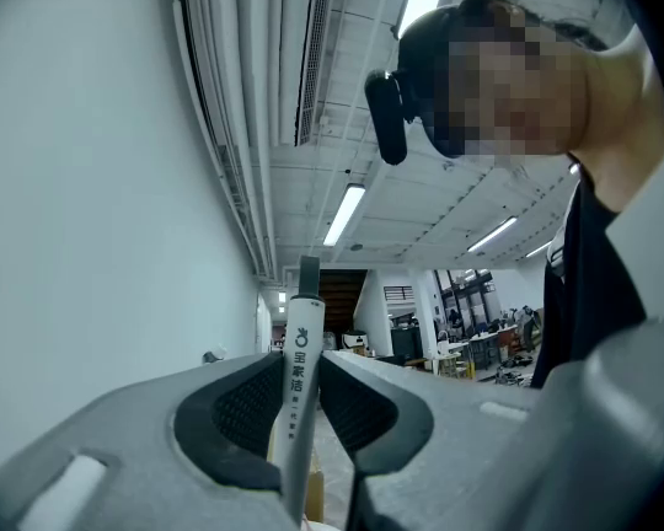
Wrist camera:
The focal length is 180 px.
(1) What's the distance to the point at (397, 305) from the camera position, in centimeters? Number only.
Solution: 446.6
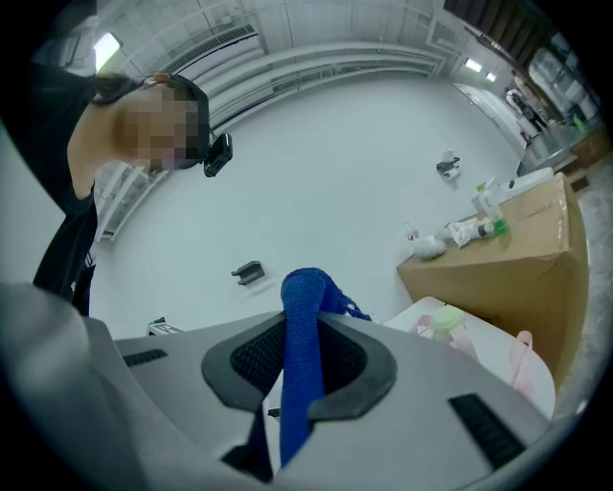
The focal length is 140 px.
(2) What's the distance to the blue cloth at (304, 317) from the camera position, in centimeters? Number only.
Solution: 9.1
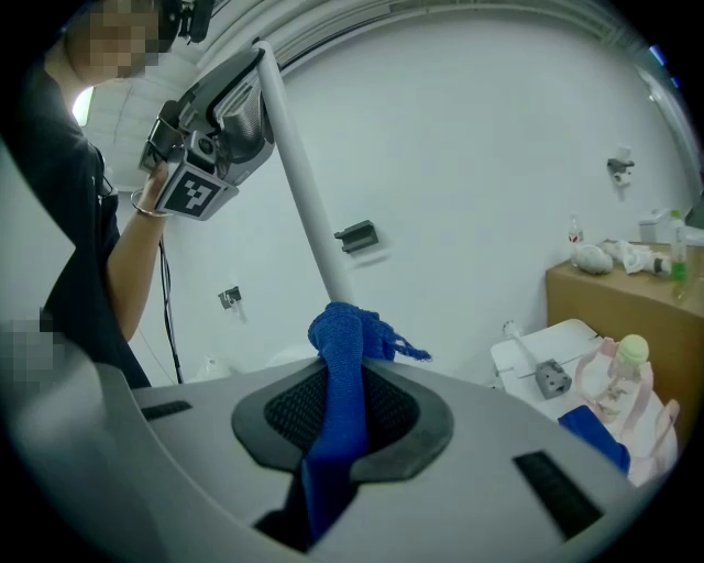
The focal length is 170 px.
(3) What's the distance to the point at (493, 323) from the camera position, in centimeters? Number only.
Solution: 62.8
